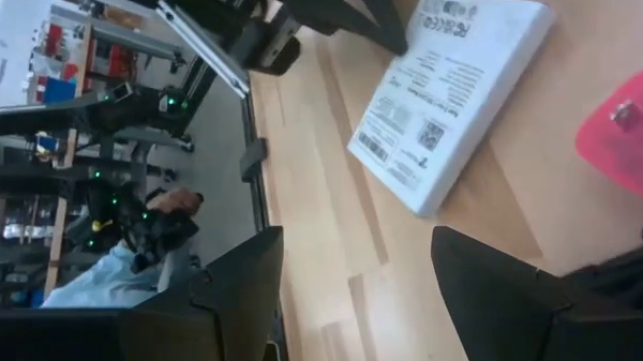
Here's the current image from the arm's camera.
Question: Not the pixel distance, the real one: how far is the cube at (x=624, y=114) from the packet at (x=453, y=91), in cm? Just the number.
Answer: 9.1

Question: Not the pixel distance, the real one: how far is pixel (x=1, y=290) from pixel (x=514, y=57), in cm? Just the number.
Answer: 334.1

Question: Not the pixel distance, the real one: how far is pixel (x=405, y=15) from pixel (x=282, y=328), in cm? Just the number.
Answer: 27.6

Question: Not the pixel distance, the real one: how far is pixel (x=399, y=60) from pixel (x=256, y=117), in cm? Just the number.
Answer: 22.3

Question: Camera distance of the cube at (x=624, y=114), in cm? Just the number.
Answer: 10.5

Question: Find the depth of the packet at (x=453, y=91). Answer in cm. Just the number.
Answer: 18.9

